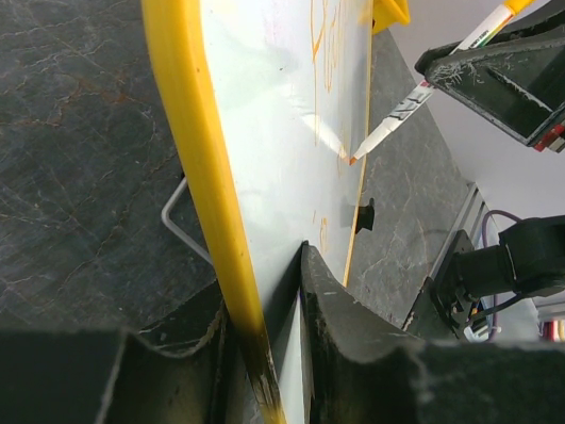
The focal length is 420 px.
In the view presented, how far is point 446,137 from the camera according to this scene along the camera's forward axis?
785mm

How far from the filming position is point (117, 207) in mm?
242

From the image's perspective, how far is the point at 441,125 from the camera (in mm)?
780

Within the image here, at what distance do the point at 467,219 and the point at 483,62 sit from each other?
52.7cm

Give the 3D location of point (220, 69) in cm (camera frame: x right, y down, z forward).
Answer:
(-1.0, -2.2, 6.4)

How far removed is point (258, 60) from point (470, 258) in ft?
1.809

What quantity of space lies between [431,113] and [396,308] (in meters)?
0.469

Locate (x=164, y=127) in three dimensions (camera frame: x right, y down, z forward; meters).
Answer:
(-0.082, -0.059, 0.287)

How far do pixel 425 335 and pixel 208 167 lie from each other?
1.503ft

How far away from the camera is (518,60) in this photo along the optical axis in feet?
0.781

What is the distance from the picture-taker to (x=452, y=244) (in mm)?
615

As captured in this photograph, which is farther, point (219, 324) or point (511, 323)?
point (511, 323)

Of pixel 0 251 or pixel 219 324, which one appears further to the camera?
pixel 0 251

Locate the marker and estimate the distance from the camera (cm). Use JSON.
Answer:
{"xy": [408, 107], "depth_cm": 25.8}

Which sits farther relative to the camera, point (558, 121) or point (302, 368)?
point (558, 121)

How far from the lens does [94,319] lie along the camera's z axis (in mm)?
213

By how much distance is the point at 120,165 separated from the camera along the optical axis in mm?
252

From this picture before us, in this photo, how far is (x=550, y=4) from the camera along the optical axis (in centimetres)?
25.4
